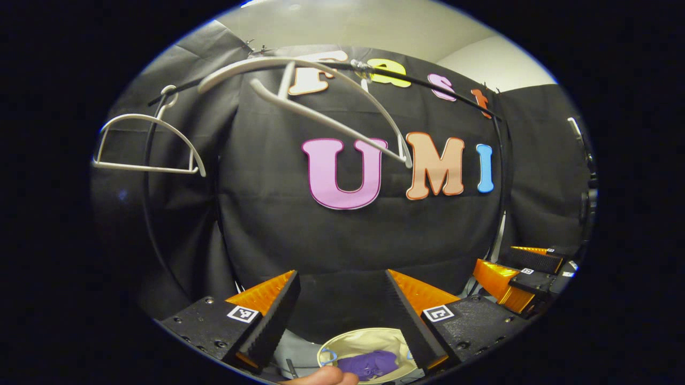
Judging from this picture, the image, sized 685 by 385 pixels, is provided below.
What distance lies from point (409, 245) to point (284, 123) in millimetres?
723

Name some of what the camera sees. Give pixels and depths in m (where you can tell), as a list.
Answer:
- larger white hanger (320, 102)
- cream laundry hamper (369, 340)
- purple clothes (367, 364)
- small white hanger (147, 147)
- black rail (415, 80): 0.237 m

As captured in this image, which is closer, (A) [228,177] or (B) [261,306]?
(B) [261,306]

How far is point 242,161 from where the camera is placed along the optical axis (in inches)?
20.87

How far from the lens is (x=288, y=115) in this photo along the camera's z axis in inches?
21.89

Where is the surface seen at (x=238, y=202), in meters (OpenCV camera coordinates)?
(-0.374, 0.030, 0.538)

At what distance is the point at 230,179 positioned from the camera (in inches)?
20.63

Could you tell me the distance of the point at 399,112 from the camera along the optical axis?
23.11 inches

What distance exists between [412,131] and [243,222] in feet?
2.483

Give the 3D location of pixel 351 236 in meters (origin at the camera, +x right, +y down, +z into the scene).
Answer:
(0.037, 0.178, 0.625)

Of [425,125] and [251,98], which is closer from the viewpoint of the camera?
[251,98]

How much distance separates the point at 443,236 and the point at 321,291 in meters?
0.579

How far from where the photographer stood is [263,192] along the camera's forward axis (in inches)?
21.95

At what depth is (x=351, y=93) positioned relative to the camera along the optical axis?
0.566 metres

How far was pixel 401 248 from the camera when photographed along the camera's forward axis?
24.89 inches

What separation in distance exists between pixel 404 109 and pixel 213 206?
2.822 ft

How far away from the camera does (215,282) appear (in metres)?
0.416

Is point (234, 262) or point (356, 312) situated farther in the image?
point (356, 312)
